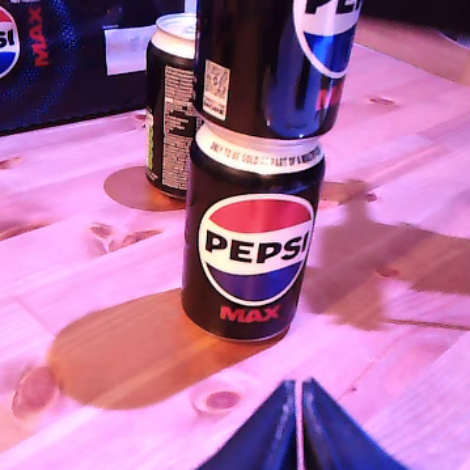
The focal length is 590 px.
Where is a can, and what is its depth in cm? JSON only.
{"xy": [253, 190], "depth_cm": 25.2}
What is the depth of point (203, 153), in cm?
25.6
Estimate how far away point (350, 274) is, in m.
0.386
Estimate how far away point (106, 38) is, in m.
0.492
